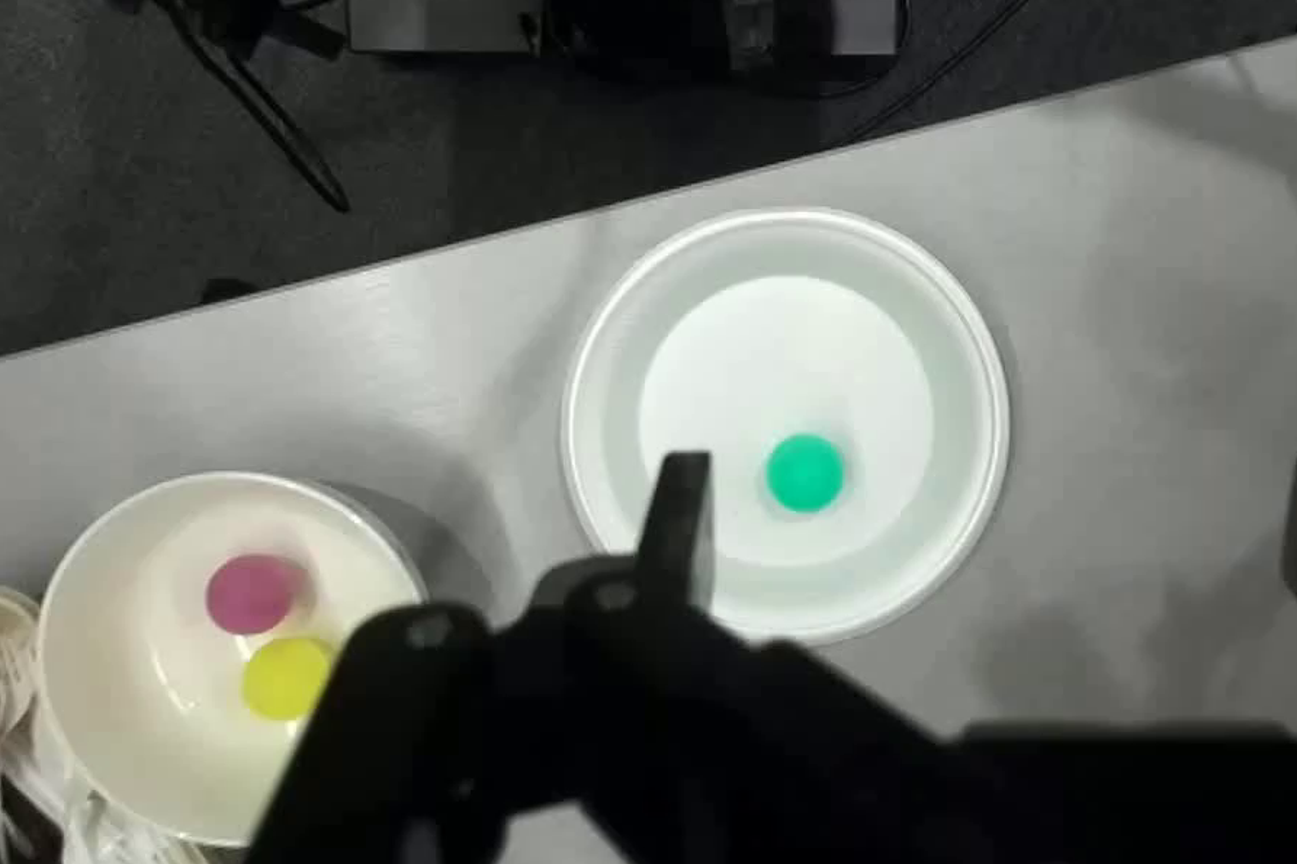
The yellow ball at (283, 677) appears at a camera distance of 52.5 cm.
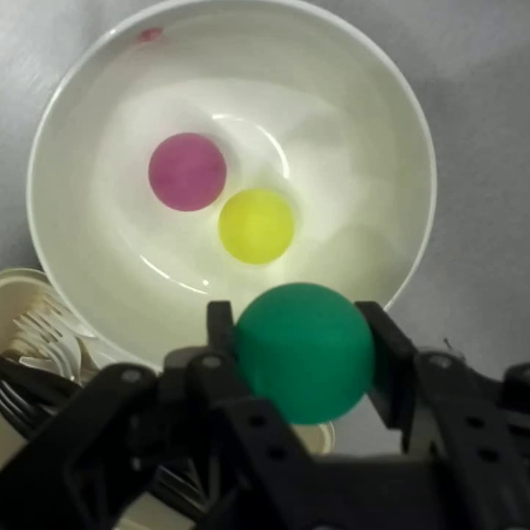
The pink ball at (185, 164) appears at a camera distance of 26.3 cm.
